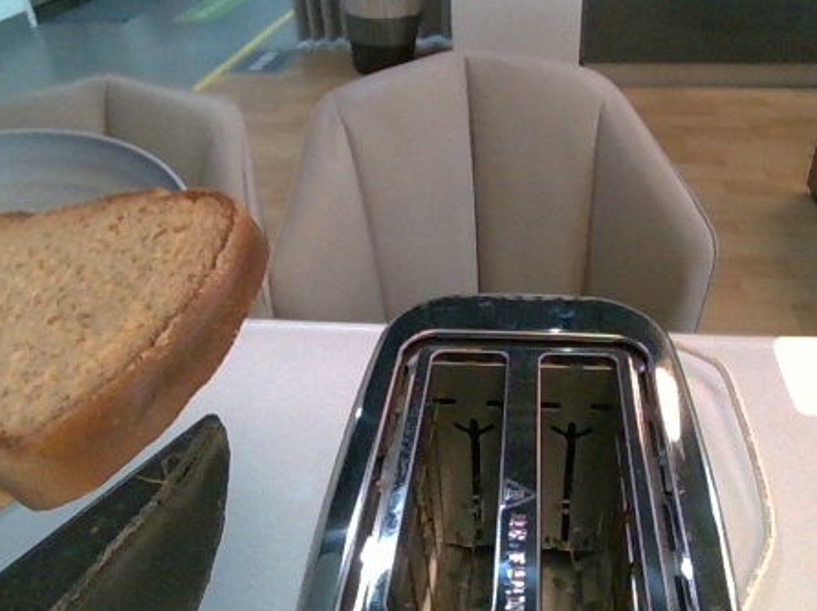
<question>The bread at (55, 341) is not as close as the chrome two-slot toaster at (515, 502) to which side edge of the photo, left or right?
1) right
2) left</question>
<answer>1</answer>
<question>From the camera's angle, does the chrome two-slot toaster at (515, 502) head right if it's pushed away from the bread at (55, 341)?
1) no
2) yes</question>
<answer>2</answer>
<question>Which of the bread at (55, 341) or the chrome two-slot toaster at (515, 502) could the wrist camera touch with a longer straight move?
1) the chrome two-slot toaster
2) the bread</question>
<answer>1</answer>
